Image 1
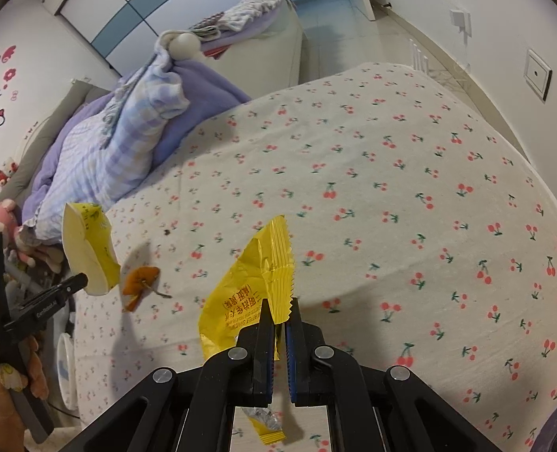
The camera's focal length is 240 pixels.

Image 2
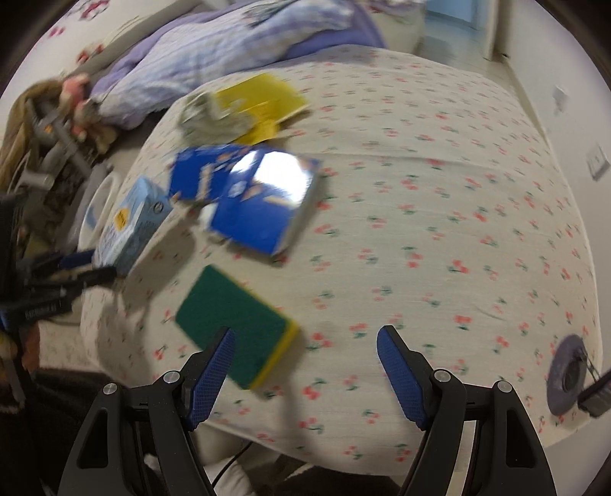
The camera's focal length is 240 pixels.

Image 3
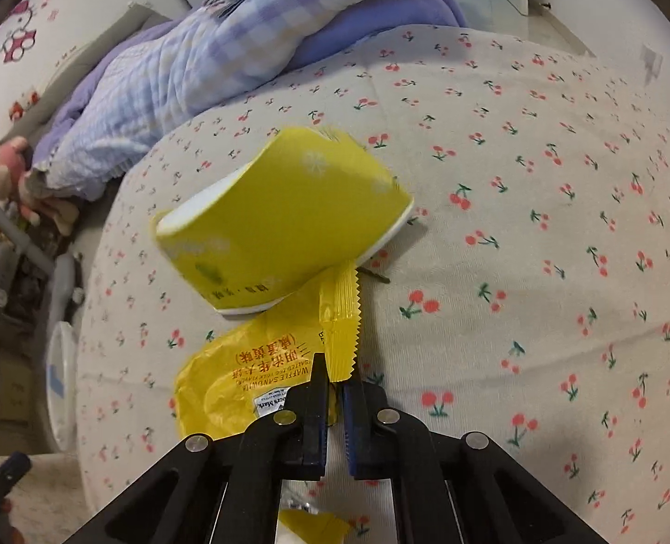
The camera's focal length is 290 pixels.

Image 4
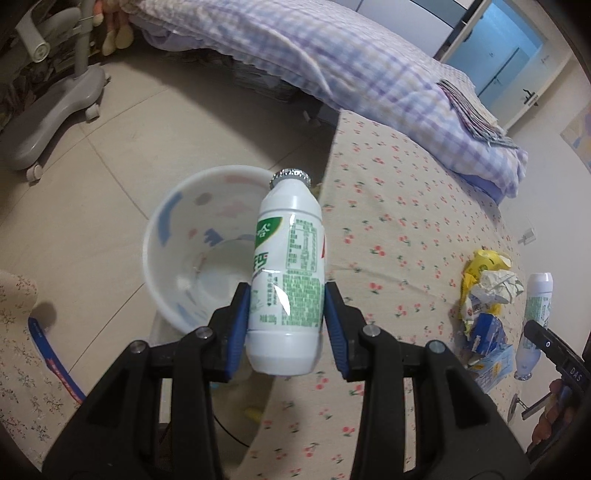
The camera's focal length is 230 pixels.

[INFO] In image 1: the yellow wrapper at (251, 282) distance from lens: 13.3 cm.
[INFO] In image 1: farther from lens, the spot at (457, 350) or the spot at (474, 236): The spot at (474, 236).
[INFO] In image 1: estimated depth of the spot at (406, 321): 14.6 cm.
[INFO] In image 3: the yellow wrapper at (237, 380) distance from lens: 13.0 cm.
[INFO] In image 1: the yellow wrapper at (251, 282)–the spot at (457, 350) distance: 15.0 cm.
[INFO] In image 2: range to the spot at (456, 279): 16.6 cm.
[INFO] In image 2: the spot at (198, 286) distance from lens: 17.2 cm.
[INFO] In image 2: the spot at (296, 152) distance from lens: 23.8 cm.
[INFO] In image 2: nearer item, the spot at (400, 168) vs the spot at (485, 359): The spot at (485, 359).
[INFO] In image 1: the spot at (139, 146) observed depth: 33.4 cm.
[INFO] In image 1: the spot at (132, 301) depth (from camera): 26.4 cm.
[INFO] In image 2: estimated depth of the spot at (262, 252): 20.5 cm.
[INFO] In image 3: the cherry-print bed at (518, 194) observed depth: 13.4 cm.
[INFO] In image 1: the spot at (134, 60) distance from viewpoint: 181.2 cm.
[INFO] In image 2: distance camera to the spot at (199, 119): 18.9 cm.
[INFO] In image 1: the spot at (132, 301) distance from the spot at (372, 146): 33.9 cm.
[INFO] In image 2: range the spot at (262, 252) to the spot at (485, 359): 21.3 cm.
